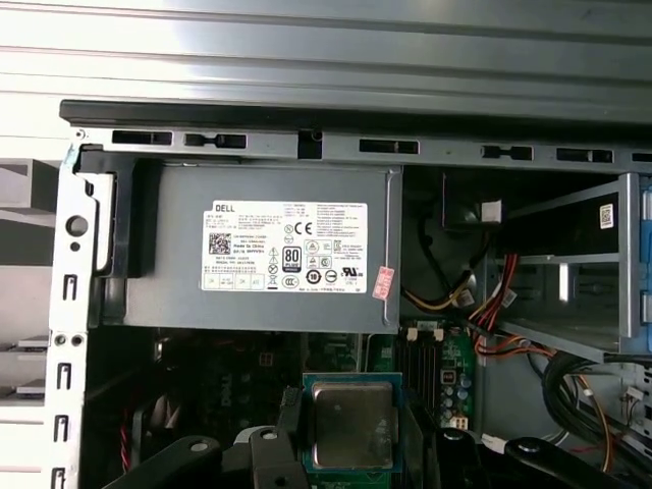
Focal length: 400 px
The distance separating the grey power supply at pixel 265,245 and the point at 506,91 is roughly 11.5 in.
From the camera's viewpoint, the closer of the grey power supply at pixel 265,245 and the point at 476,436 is the grey power supply at pixel 265,245.
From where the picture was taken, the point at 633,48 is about 14.3 in away.
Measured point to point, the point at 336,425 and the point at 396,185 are 4.3 in apart.
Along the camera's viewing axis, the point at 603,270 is 13.3 in out.
